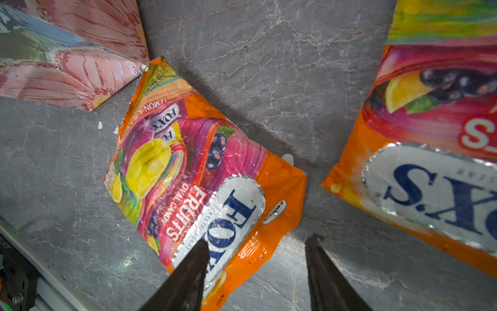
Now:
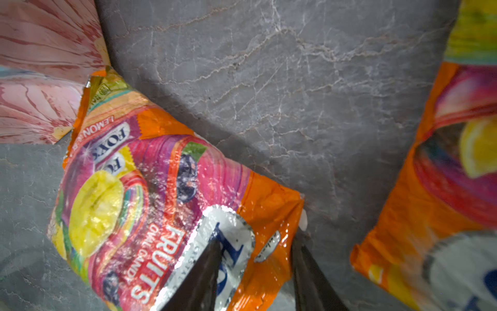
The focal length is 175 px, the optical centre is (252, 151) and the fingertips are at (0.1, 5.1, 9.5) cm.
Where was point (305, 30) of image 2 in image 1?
[298, 23]
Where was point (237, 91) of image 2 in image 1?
[246, 67]
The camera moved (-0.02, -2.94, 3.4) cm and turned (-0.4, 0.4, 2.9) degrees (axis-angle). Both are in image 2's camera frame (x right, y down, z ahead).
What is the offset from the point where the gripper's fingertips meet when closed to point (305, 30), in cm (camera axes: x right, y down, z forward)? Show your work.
In image 1: (298, 23)
Lens distortion: small
With the camera's turn undone = (298, 23) rotated by (0.4, -0.4, -2.9) degrees = (290, 19)
Disparity in x = 290 − 305 = -15 px
Pixels from centre = 290 − 252 = 38 px
Depth = (focal length × move right − pixels from centre × move ahead) / disparity = (175 × (-0.02) − 38 × 3.4) / (-15) = (-3.5 − 129.2) / (-15) = -132.7 / (-15) = 8.8 cm
Right of the camera ≈ 2.6 cm
Down from the camera ≈ -5.6 cm
Offset = (right, down, depth) − fingertips = (2.6, -5.6, 8.8) − (0.1, 5.1, 9.5) = (2.5, -10.7, -0.7) cm
Would the fingertips close on that exact spot? no
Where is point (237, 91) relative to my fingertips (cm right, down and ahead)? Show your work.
In image 1: (246, 67)
Lens distortion: small, but non-square pixels can throw off triangulation
Estimated depth ≈ 10.6 cm
Right of the camera ≈ -0.9 cm
Down from the camera ≈ -3.4 cm
Offset = (right, down, depth) − fingertips = (-0.9, -3.4, 10.6) − (0.1, 5.1, 9.5) = (-1.0, -8.5, 1.1) cm
Would the fingertips close on that exact spot? no
